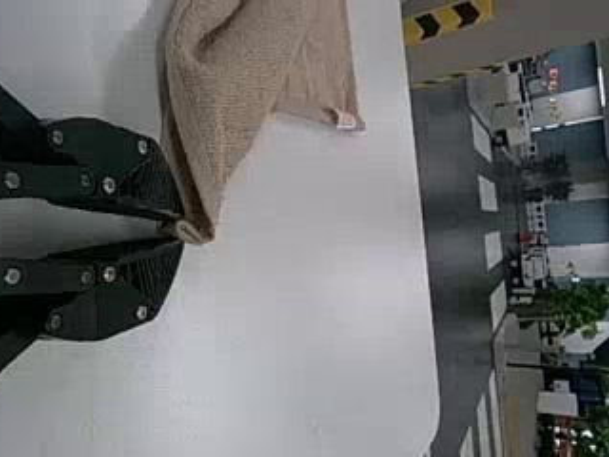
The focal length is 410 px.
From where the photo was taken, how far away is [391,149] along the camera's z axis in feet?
1.674

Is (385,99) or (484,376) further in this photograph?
(484,376)

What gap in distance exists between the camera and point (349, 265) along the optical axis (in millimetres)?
388

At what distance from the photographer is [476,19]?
6.440 feet

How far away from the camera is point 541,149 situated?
11.492 metres

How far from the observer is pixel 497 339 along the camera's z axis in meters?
6.125

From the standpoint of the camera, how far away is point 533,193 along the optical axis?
1175.2 cm

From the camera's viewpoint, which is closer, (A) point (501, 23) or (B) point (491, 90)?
(A) point (501, 23)

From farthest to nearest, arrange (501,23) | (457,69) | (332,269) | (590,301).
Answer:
(590,301), (457,69), (501,23), (332,269)

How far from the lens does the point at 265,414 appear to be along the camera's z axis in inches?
10.60

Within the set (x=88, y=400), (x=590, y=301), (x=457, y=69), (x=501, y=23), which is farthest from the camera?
(x=590, y=301)

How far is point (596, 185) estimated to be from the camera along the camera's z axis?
1101.8 cm

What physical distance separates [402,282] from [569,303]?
9029 mm

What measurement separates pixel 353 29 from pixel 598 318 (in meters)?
9.319

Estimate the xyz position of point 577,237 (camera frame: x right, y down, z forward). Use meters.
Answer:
(7.790, 0.246, 11.412)

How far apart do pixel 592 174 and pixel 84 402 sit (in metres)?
13.576

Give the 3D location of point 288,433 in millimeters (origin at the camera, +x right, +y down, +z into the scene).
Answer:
(-11, 141, 285)

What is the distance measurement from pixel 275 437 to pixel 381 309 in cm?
20.1

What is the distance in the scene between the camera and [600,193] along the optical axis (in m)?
11.010

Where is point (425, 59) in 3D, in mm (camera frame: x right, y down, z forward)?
(727, -1011, 2441)

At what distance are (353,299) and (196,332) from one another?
18.9cm

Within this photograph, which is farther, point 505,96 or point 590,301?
point 590,301

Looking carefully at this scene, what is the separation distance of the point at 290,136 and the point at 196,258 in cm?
13.8
